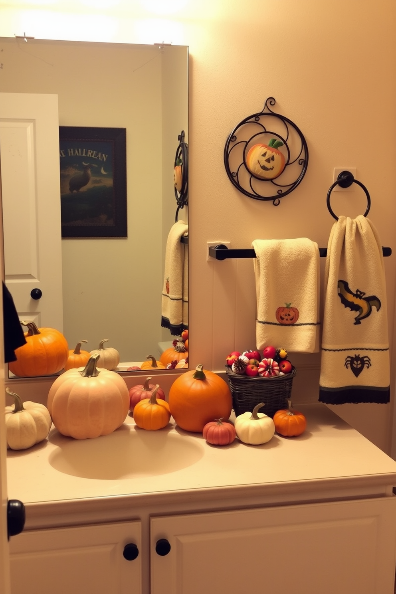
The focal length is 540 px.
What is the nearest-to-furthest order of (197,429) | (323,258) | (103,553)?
(103,553)
(197,429)
(323,258)

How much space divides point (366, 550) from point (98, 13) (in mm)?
1560

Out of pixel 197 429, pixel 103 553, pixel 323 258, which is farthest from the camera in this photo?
pixel 323 258

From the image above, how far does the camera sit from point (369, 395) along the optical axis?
5.26 ft

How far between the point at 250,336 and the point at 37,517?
0.84m

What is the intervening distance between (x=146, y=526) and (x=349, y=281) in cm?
88

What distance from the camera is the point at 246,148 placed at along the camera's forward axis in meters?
1.64

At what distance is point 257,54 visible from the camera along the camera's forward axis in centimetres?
161

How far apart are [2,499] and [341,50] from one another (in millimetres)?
1572

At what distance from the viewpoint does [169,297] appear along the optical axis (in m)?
1.64

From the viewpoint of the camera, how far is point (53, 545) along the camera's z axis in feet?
3.77

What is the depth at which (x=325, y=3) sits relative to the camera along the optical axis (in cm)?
163

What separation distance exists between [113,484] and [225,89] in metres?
1.14

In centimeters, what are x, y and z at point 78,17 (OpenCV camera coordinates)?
(-33, -77, 150)

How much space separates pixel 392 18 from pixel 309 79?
32cm

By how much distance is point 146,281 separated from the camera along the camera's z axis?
1.63 metres

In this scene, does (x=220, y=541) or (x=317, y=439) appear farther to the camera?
(x=317, y=439)

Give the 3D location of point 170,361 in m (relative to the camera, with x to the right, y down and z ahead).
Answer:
(-0.09, 0.20, 1.70)

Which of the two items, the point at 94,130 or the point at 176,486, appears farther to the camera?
the point at 94,130

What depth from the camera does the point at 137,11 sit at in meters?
1.52

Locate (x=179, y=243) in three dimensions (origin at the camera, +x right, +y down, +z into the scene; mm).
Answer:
(-57, -160, 1630)

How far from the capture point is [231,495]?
1214mm

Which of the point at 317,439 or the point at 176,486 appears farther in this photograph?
the point at 317,439
